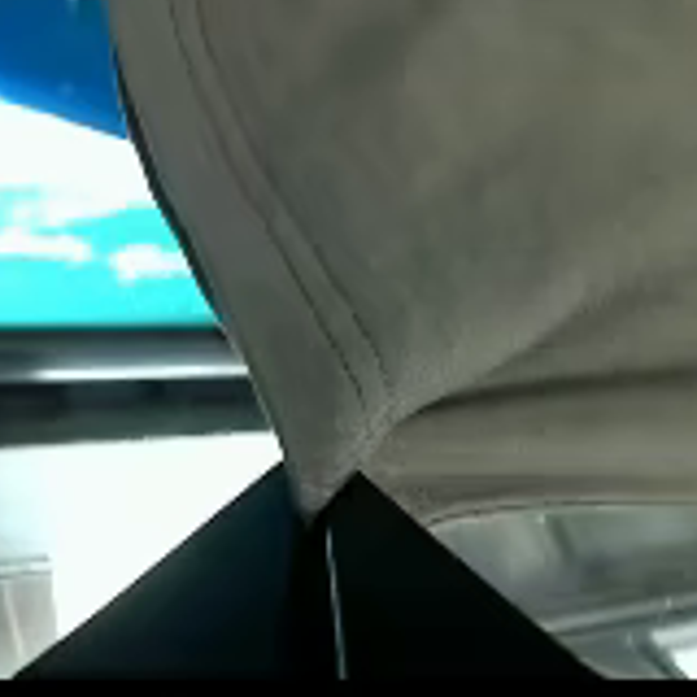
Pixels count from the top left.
<question>distance from camera to the surface at column 2, row 455? Reply in plain English.</question>
<answer>From where the picture was taken, the surface at column 2, row 455 is about 0.285 m away.</answer>
<question>In the actual world, the surface at column 115, row 355 is how far from the surface at column 45, row 54? Reply in plain English.</question>
<answer>The 3D distance between the surface at column 115, row 355 and the surface at column 45, row 54 comes to 0.086 m.</answer>
<question>Which would the camera see as farther away: the surface at column 45, row 54 or the surface at column 115, row 355? Reply in plain English.</question>
<answer>Ranking the surface at column 45, row 54 and the surface at column 115, row 355 by depth, the farther comes out as the surface at column 115, row 355.</answer>
<question>Who's farther from the camera here, the surface at column 111, row 446 or the surface at column 98, row 137? Reply in plain English.</question>
<answer>Seen from the camera, of the surface at column 111, row 446 and the surface at column 98, row 137 the further one is the surface at column 111, row 446.</answer>
